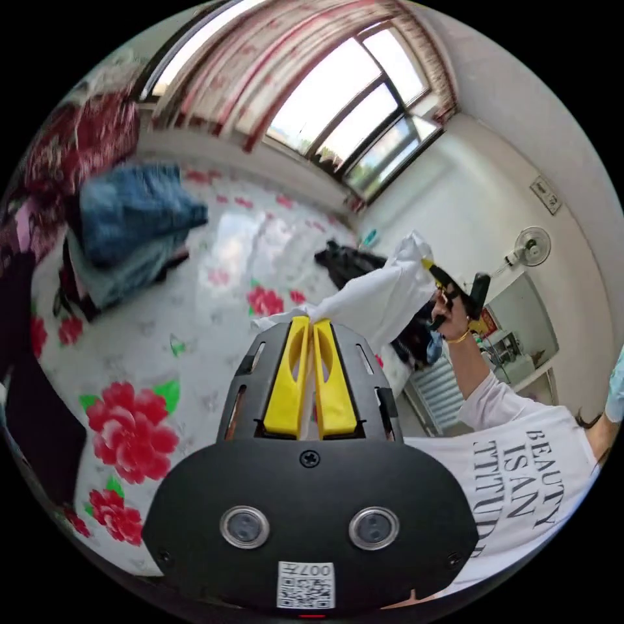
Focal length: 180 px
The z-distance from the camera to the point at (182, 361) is 32.3 cm.
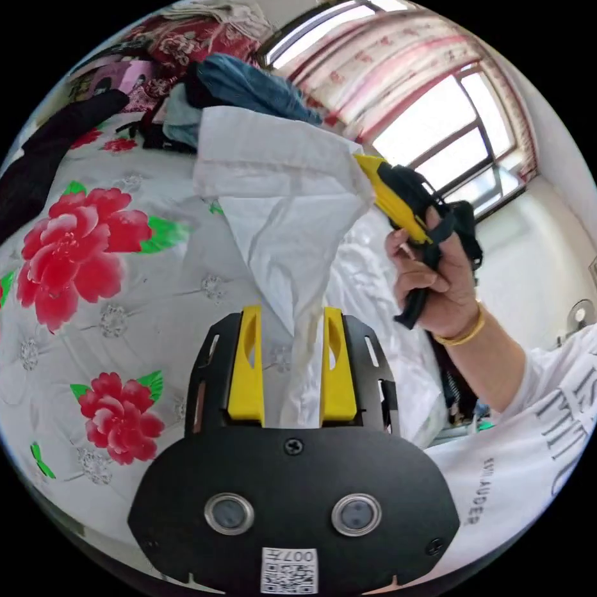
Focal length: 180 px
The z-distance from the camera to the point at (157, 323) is 12.9 cm.
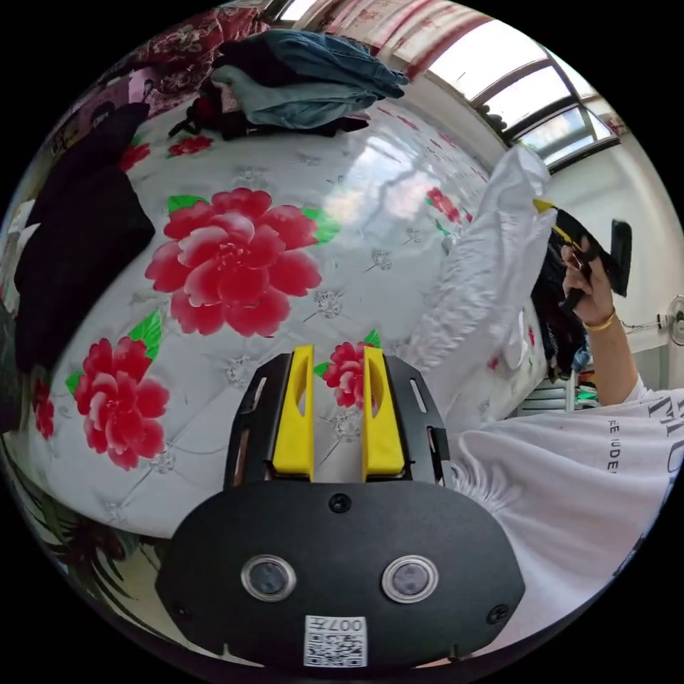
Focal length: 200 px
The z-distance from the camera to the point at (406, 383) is 9.3 cm.
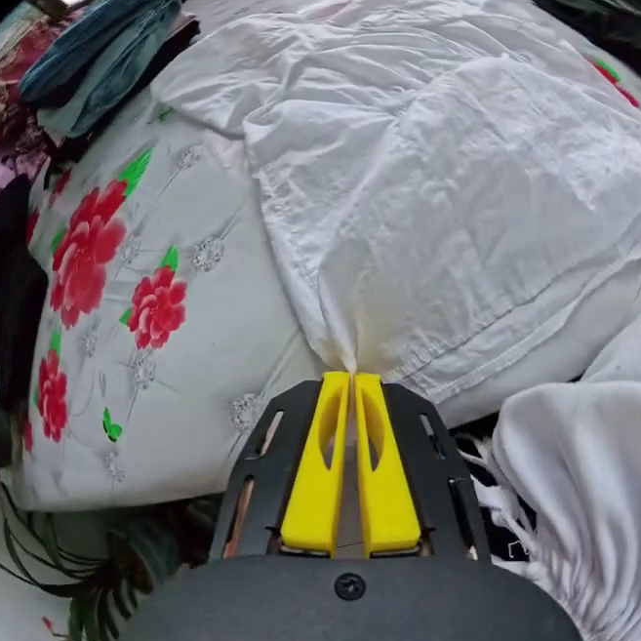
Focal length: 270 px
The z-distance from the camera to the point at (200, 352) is 19.7 cm.
